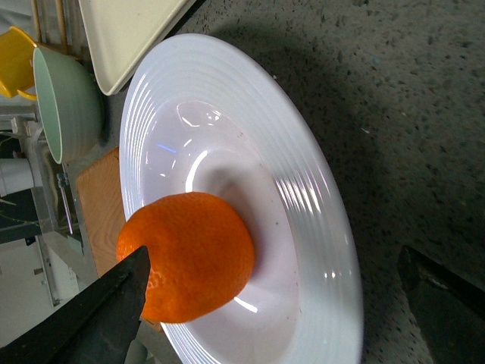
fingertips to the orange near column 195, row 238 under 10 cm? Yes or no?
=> Yes
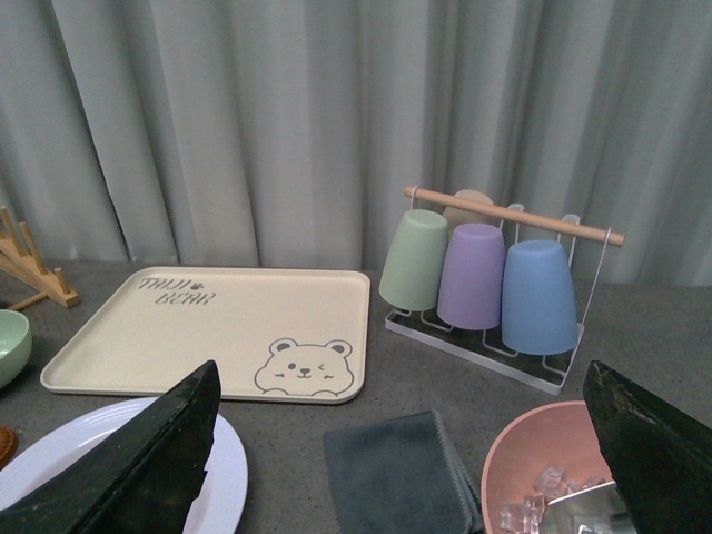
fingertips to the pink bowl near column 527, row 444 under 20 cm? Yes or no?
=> No
